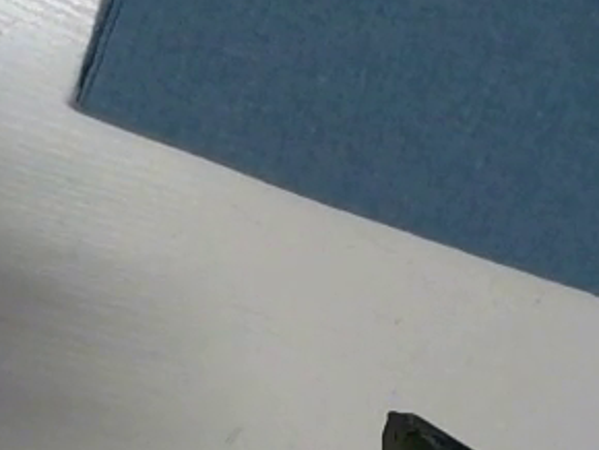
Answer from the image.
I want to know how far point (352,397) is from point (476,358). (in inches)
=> Estimated: 2 inches.
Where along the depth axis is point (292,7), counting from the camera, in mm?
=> About 274 millimetres from the camera.
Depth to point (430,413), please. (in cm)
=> 34 centimetres from the camera.
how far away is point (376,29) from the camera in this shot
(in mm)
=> I'd estimate 288 millimetres.
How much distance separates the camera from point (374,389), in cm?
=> About 33 centimetres from the camera.
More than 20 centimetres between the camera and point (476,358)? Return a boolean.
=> True
